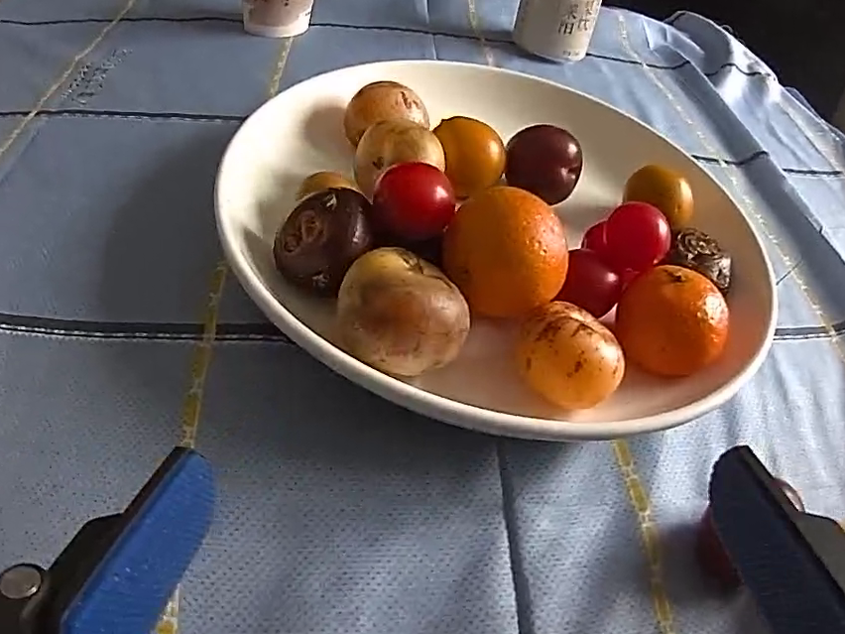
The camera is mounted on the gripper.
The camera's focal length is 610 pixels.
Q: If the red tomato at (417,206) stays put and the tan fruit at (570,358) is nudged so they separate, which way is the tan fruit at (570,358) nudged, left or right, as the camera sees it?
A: right
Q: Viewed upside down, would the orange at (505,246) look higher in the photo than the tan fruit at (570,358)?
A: no
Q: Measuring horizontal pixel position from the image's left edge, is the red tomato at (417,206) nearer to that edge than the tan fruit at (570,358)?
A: yes
